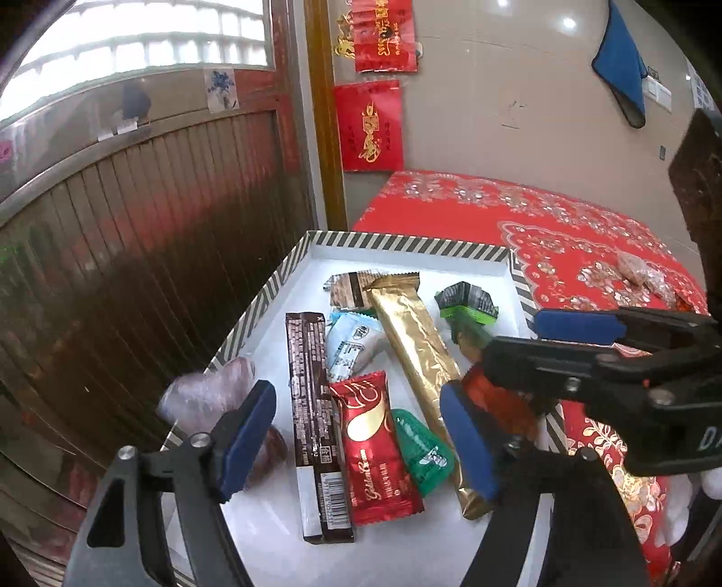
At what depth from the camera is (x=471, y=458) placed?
7.5cm

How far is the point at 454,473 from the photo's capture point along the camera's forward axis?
0.13 m

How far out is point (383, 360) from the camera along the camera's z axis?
20.4 centimetres

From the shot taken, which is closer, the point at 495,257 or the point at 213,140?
the point at 495,257

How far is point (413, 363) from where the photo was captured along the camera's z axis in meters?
0.17

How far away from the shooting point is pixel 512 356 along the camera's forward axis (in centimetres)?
8.4

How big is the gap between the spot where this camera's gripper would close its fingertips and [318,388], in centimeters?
3.3

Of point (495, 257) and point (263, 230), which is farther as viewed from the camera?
point (263, 230)

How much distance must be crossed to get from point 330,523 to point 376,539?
2.7 cm

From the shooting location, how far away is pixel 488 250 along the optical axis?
258mm

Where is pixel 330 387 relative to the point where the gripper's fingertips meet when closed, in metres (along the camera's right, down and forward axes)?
(-0.015, 0.010, 0.028)

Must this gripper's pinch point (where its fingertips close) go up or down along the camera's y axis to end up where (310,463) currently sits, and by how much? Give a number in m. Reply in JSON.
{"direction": "down", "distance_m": 0.045}

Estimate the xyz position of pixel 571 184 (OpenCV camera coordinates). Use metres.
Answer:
(0.594, -0.349, 0.533)

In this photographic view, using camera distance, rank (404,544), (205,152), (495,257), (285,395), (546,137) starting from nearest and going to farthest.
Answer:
(404,544) → (285,395) → (495,257) → (205,152) → (546,137)

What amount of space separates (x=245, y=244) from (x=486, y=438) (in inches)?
19.85

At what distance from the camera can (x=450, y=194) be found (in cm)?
49.2

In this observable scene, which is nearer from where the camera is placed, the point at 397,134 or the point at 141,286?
the point at 141,286

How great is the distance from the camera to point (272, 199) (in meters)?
0.53

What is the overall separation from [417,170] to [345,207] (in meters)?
0.25

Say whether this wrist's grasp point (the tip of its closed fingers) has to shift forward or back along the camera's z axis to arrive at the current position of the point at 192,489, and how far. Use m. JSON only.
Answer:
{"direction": "back", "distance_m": 0.080}

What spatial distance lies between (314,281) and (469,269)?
165mm

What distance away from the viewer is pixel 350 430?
5.55 inches

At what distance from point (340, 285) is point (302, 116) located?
0.55 meters

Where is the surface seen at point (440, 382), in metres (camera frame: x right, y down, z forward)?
(0.050, 0.043, 0.156)

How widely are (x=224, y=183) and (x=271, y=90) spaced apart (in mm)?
244

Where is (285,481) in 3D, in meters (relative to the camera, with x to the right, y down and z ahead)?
(-0.042, 0.101, 0.138)

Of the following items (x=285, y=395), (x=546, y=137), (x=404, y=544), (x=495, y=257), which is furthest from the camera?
(x=546, y=137)
